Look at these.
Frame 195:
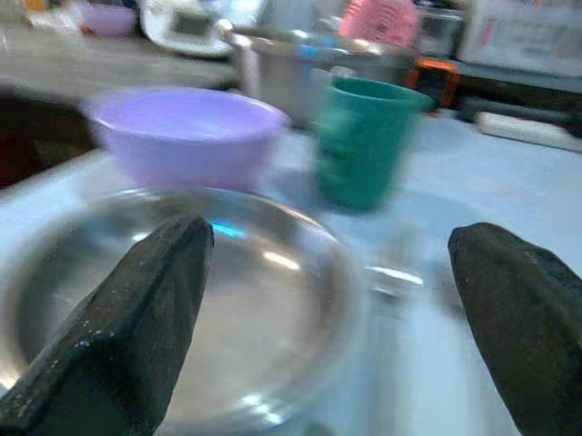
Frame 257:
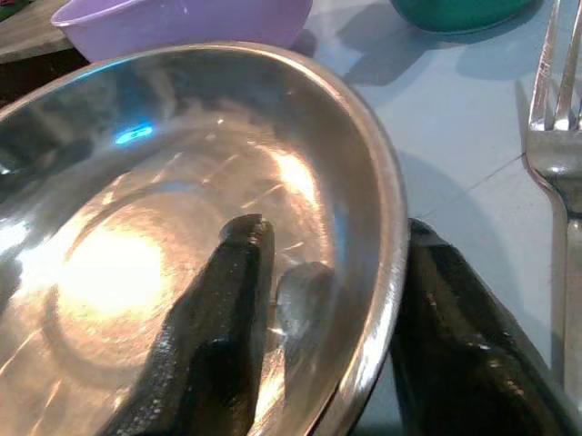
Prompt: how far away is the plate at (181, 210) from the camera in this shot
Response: 6.0 inches

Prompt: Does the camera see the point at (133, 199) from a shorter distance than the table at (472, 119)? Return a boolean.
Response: false

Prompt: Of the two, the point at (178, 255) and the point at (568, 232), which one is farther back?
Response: the point at (178, 255)

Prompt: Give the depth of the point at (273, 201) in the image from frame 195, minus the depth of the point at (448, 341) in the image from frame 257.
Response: 7.3 inches

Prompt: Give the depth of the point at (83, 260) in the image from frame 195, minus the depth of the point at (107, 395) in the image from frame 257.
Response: 3.3 inches

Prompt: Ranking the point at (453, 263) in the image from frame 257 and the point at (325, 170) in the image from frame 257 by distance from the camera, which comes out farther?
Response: the point at (325, 170) in the image from frame 257

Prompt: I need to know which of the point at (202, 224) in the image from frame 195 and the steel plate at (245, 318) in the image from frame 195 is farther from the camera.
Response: the steel plate at (245, 318) in the image from frame 195

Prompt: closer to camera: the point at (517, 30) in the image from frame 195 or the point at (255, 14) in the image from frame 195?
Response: the point at (517, 30) in the image from frame 195

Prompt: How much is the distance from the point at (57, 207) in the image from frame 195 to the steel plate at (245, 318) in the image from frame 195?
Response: 6.9 inches

